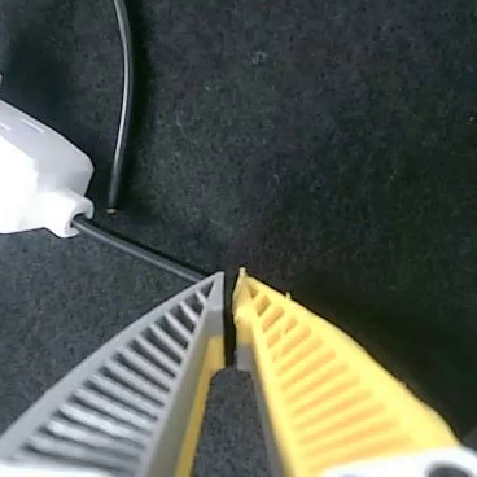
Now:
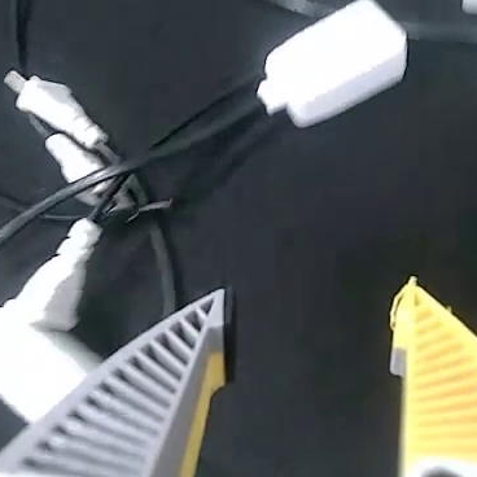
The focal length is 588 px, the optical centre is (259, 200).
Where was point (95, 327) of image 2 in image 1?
[34, 76]
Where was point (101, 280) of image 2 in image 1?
[26, 10]
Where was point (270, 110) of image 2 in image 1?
out of view
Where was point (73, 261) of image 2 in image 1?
out of view
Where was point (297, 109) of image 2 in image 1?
out of view
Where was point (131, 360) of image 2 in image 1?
on the gripper
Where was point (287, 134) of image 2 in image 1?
out of view
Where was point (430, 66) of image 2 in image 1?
out of view
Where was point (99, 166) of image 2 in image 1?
out of view
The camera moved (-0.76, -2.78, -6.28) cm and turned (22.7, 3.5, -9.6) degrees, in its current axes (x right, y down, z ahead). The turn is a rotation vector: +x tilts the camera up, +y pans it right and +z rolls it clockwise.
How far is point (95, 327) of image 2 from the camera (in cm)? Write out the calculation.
In image 1: (34, 76)
Lens distortion: small
Corrected for the turn = (34, 76) rotated by (-22.7, -3.5, 9.6) degrees = (0, 271)
Shift in x = 0 - 95 = -95 px
Pixels from centre = 0 - 259 = -259 px
Depth = (focal length * move right - pixels from centre * move ahead) / shift = (588 * (-0.76) - (-259) * (-6.28)) / (-95) = (-446.88 - 1626.52) / (-95) = -2073.4 / (-95) = 21.8 cm
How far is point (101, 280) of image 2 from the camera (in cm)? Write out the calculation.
In image 1: (26, 10)
Lens distortion: small
Corrected for the turn = (26, 10) rotated by (-22.7, -3.5, 9.6) degrees = (13, 209)
Shift in x = 13 - 101 = -88 px
Pixels from centre = 13 - 259 = -246 px
Depth = (focal length * move right - pixels from centre * move ahead) / shift = (588 * (-0.76) - (-246) * (-6.28)) / (-88) = (-446.88 - 1544.88) / (-88) = -1991.76 / (-88) = 22.6 cm
